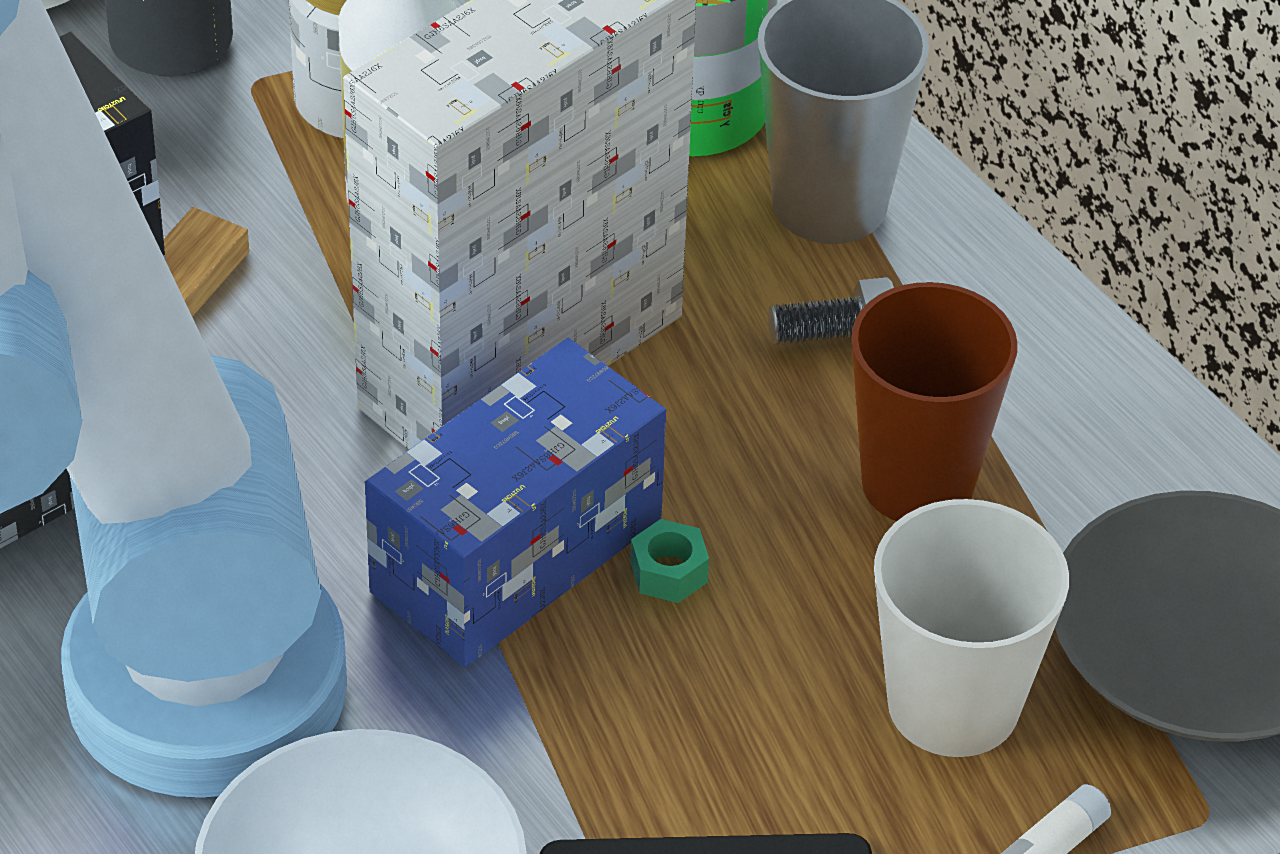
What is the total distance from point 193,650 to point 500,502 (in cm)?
15.9

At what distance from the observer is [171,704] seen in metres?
1.644

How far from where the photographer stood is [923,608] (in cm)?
169.1

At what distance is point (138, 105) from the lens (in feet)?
5.352

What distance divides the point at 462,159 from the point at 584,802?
11.16 inches

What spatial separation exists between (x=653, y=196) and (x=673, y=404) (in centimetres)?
10.6

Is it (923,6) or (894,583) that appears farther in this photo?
(923,6)

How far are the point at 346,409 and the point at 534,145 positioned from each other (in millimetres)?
198

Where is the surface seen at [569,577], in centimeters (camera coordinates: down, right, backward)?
(6.8, -3.2, -173.1)

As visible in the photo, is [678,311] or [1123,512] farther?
[678,311]

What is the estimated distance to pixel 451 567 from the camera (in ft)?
5.451

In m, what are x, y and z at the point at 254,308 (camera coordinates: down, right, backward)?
(-0.058, -0.187, -1.855)

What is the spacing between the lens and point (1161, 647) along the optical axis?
5.638ft

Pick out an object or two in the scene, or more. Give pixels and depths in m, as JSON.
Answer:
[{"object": "box", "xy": [515, 501], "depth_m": 1.671}]

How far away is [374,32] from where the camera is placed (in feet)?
5.921

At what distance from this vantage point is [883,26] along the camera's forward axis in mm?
1865

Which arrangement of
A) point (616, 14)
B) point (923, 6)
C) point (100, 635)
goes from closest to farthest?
point (100, 635) → point (616, 14) → point (923, 6)

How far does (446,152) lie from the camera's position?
163.4 centimetres
